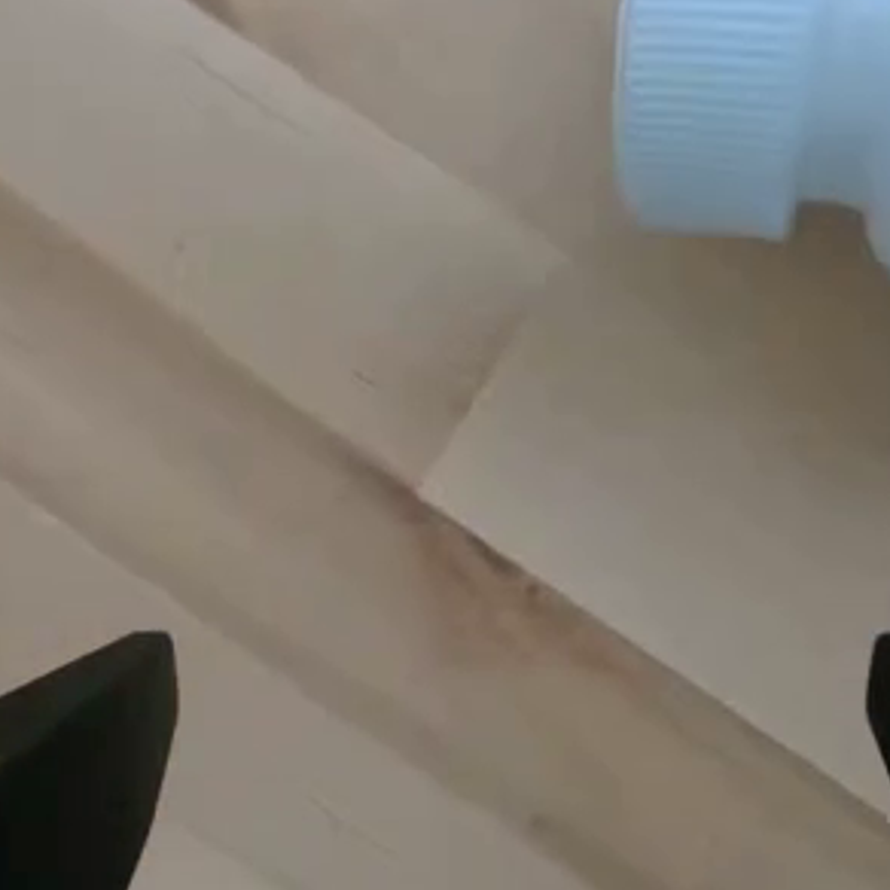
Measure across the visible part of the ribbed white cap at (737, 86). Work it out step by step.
Actual size ≈ 1.7 cm
Edges: (619, 74), (807, 93)
Size in pixels = √((807 - 619)² + (93 - 74)²) = 189 px
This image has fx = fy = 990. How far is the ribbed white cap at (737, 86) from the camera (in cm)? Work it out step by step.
Distance = focal length × actual size / size in pixels = 990 × 1.7 / 189 = 8.9 cm
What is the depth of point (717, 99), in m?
0.087
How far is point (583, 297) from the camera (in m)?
0.144
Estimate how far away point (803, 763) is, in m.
0.159
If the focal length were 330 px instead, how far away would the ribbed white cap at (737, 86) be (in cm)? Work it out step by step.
Distance = focal length × actual size / size in pixels = 330 × 1.7 / 189 = 3.0 cm
